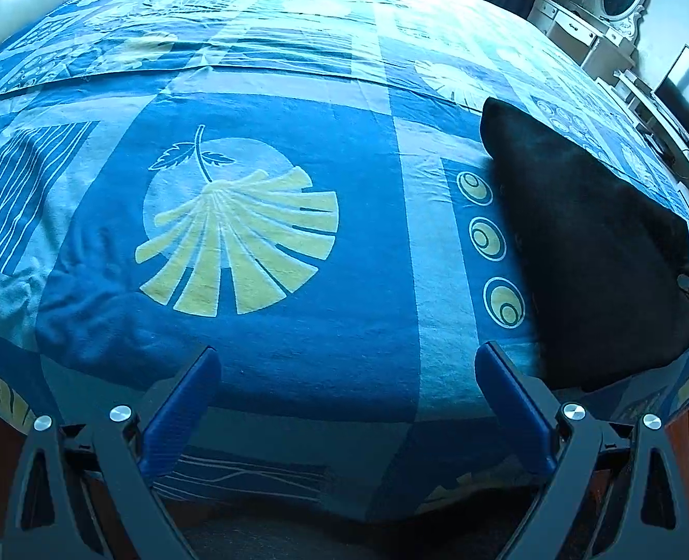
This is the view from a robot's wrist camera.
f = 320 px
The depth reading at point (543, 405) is 7.4 cm.
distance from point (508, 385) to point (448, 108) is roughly 29.9 cm
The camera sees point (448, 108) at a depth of 29.0 cm.
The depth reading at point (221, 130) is 21.0 cm.
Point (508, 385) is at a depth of 8.9 cm.
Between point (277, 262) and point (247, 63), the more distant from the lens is point (247, 63).
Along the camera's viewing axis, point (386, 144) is 23.6 cm out.
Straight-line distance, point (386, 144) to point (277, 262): 13.7 cm.
